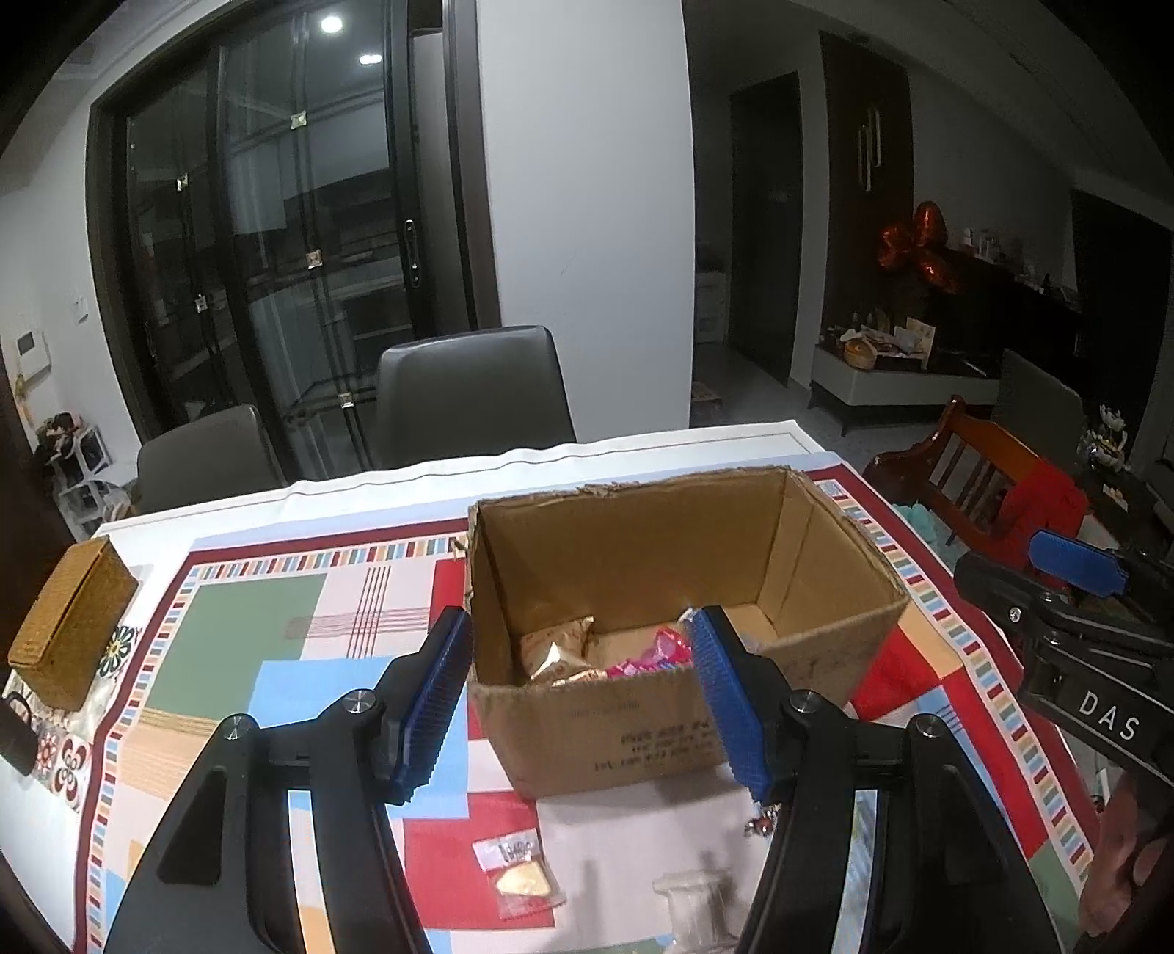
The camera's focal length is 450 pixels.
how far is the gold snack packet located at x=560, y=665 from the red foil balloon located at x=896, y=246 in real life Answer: 267.4 cm.
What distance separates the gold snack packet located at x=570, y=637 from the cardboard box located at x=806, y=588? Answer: 18.1 cm.
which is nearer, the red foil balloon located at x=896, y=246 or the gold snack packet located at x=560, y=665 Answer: The gold snack packet.
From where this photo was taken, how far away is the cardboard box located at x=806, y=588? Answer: 30.6 cm.
